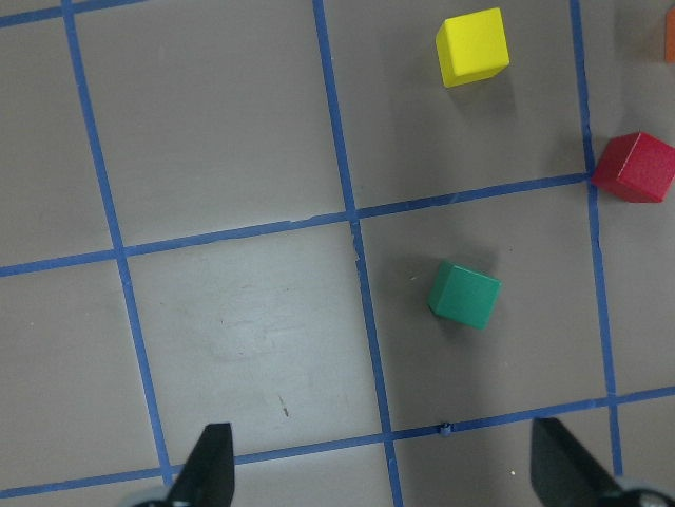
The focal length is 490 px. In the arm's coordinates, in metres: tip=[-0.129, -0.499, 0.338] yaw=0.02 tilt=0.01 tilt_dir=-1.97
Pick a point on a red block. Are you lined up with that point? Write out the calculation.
Red block: pixel (636, 166)
Going straight down, the gripper lands at: (353, 273)
Gap right in the image ≈ 0.257 m
Gap up in the image ≈ 0.104 m
Image right, in the arm's axes = (cos(yaw), sin(yaw)) = (cos(0.02), sin(0.02)) = (1.000, 0.020)
Image up, in the arm's axes = (-sin(yaw), cos(yaw)) = (-0.020, 1.000)
Move = gap right × image right + gap up × image up = 0.257 × (1.000, 0.020) + 0.104 × (-0.020, 1.000) = (0.255, 0.109) m
Target = tip + move = (-0.129, -0.499) + (0.255, 0.109) = (0.126, -0.390) m
Length of the move = √(0.255² + 0.109²) = 0.277 m
Lined up (within 0.02 m)? 0.277 ≥ 0.02, so no
